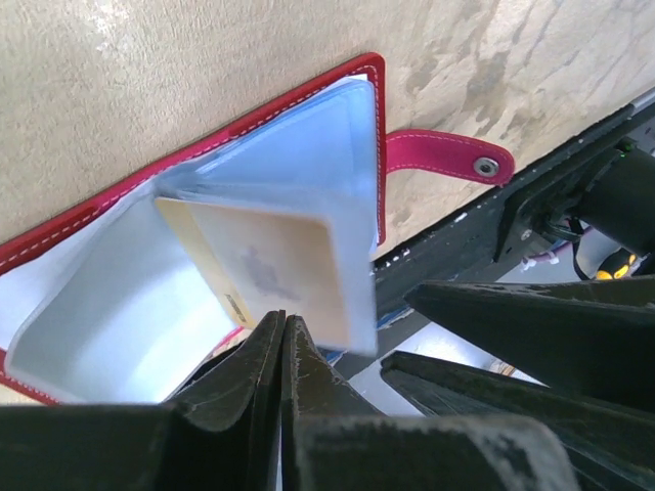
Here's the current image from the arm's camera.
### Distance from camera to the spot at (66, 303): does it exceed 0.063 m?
Yes.

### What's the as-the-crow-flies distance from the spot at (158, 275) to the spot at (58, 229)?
A string stretched from the spot at (158, 275) to the spot at (58, 229) would measure 0.039 m.

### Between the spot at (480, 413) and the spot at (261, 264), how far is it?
A string stretched from the spot at (261, 264) to the spot at (480, 413) would measure 0.078 m.

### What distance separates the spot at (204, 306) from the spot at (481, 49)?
The estimated distance from the spot at (481, 49) to the spot at (204, 306) is 0.155 m.

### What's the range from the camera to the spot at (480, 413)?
The distance between the lens and the spot at (480, 413) is 0.123 m.

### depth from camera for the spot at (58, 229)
Measured from the camera, the spot at (58, 229) is 0.116 m away.

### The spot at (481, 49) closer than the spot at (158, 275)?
No.

